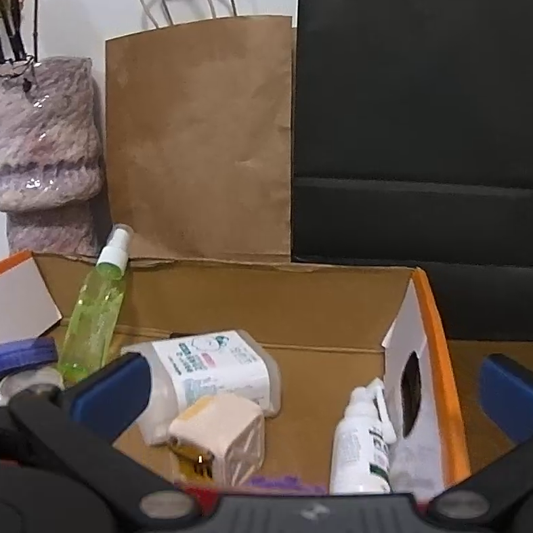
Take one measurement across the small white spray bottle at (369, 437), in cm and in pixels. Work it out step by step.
Actual size ≈ 3.2 cm
Edge pixels: (334, 434), (396, 440)
Size in pixels = √((396 − 334)² + (440 − 434)²) = 62 px
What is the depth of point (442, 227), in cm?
38.5
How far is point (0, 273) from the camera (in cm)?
34.4
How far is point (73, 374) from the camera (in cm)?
29.3
